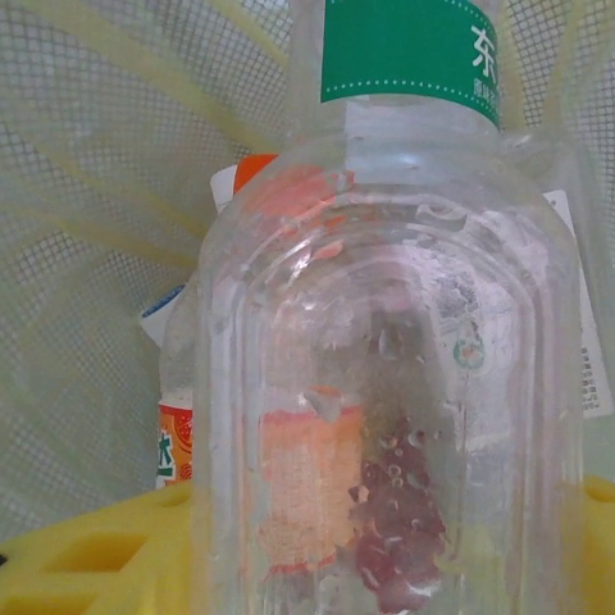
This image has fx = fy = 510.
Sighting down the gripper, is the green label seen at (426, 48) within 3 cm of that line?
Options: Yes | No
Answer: No
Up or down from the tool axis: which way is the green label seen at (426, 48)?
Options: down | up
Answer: up
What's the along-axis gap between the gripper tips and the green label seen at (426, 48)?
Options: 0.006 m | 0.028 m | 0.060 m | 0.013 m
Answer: 0.028 m
